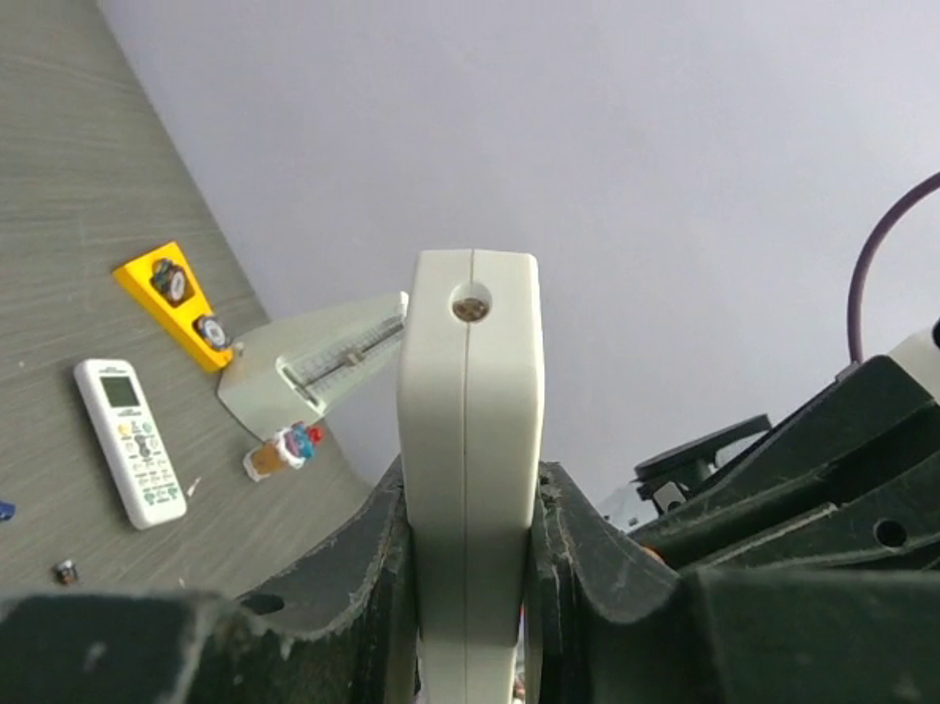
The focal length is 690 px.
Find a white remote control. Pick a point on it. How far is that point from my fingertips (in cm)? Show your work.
Where the fingertips would meet: at (479, 466), depth ≈ 14.9 cm
White remote control: at (105, 375), depth ≈ 50.9 cm
Ahead = object depth − fingertip depth = 50.9 − 14.9 = 36.0 cm
Right of the fingertips ≈ -28.8 cm
Down from the fingertips ≈ -2.3 cm
Total distance = √(ahead² + right² + down²) = √(36.0² + (-28.8)² + (-2.3)²) = 46.2 cm
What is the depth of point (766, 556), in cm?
18.5
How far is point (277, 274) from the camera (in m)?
0.865
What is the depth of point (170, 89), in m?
0.824
